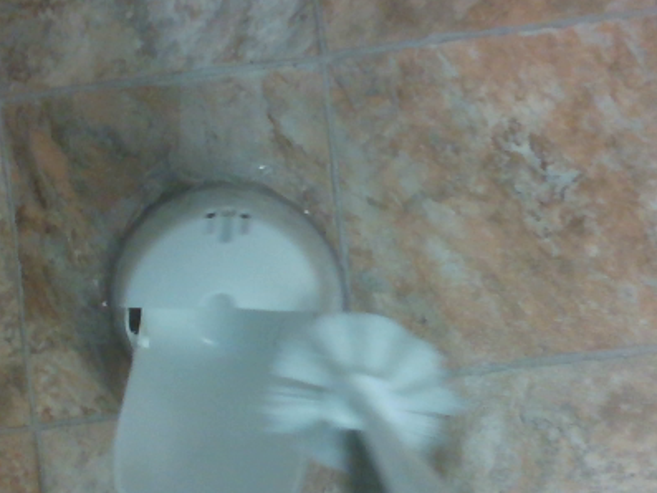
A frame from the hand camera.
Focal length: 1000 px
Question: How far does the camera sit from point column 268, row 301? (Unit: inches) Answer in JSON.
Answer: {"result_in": 17}

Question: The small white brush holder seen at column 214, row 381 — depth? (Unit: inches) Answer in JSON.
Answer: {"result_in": 20}

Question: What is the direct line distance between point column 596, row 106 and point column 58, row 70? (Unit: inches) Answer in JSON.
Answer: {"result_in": 13}

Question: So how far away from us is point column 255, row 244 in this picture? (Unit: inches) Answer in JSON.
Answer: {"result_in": 17}

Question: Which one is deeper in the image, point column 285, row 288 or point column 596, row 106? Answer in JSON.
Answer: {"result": "point column 596, row 106"}

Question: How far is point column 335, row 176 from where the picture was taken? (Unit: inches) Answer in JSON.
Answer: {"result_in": 24}

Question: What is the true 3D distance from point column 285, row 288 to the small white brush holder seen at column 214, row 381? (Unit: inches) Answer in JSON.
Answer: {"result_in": 4}

